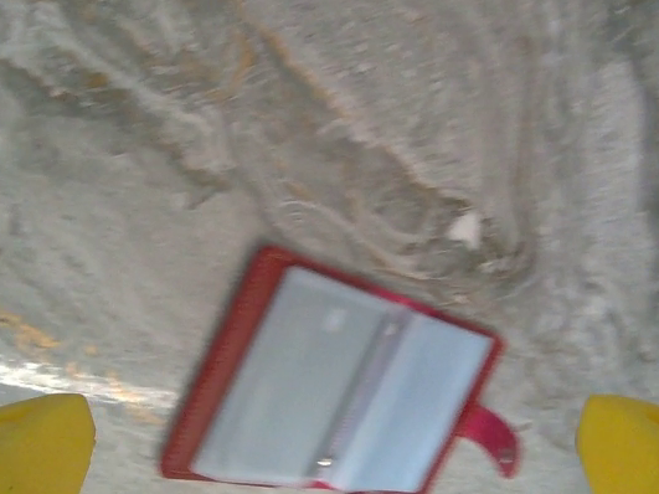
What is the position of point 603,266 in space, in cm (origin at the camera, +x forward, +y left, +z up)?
(30.2, -17.1, -1.2)

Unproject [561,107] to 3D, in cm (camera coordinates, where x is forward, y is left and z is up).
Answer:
(24.8, -11.9, 7.2)

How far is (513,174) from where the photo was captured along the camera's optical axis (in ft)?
0.81

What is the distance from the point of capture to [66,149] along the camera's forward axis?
155 millimetres

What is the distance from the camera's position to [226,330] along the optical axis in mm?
197

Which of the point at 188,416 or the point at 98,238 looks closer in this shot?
the point at 98,238

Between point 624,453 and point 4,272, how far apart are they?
174mm

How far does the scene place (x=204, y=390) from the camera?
0.20 metres

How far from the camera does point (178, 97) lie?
166 millimetres

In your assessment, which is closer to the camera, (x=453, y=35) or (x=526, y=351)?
(x=453, y=35)

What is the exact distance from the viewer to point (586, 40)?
0.797ft

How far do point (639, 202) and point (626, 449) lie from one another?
0.886ft

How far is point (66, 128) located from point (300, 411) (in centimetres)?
15.2

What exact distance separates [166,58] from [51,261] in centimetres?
7.8

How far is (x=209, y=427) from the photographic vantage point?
207mm

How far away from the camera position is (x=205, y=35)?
0.537ft

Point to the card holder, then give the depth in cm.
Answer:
(334, 394), 23.0 cm

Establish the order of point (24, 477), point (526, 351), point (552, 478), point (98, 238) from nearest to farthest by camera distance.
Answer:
point (24, 477) → point (98, 238) → point (526, 351) → point (552, 478)
